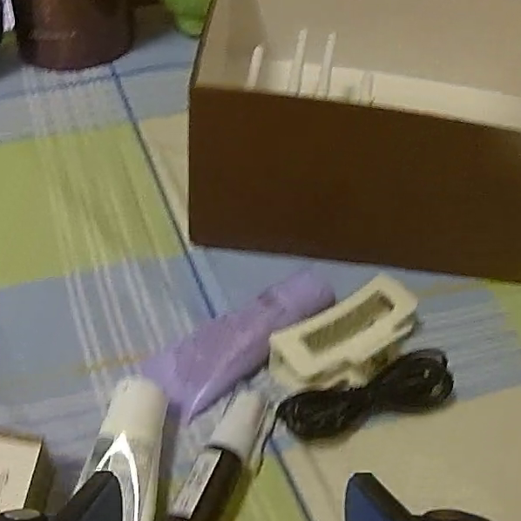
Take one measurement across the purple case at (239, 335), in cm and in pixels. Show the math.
Physical size: about 3.5 cm
Endpoints: (223, 313), (262, 366)
Size in the image = sqrt((262 - 223)^2 + (366 - 313)^2) = 66 px
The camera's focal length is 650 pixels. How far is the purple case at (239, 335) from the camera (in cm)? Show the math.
Distance = focal length * physical size / size in the image = 650 * 3.5 / 66 = 34.5 cm
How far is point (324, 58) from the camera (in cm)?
53.5
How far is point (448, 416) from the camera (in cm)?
33.9
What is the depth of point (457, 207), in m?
0.35
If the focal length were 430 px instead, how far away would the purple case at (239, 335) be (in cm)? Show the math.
Distance = focal length * physical size / size in the image = 430 * 3.5 / 66 = 22.8 cm
